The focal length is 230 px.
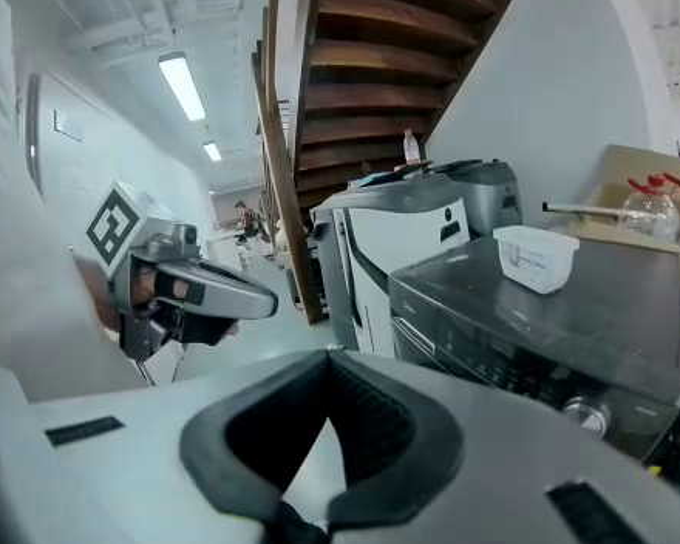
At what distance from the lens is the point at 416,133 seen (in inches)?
69.19

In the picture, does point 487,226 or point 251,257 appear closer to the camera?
point 487,226

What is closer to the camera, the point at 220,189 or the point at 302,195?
the point at 302,195

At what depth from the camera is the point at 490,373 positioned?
1.082 feet

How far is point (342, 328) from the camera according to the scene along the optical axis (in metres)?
1.263

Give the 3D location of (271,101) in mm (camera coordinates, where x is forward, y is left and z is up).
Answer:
(1436, 521, 1274)

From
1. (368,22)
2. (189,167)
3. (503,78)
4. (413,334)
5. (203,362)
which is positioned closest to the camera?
(413,334)

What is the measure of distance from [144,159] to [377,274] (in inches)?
98.31

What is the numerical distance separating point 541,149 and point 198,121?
3926mm

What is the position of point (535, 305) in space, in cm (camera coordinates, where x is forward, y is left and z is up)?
(33.6, -33.0, -6.6)

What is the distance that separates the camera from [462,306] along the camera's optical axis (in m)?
0.396

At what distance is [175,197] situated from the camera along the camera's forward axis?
263.7 centimetres

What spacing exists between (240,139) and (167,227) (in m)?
4.310

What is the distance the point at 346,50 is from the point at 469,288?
1.335 meters

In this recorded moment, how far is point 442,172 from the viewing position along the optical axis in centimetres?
121.8

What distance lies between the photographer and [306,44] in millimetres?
784

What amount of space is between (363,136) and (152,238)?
1773 millimetres

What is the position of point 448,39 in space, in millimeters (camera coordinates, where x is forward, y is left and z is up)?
(943, -696, 1399)

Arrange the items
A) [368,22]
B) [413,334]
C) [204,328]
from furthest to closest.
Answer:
[368,22], [413,334], [204,328]

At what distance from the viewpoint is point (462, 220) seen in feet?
2.975

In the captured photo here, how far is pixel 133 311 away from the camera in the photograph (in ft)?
0.538

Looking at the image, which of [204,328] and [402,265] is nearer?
[204,328]

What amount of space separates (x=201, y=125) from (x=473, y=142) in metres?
3.592
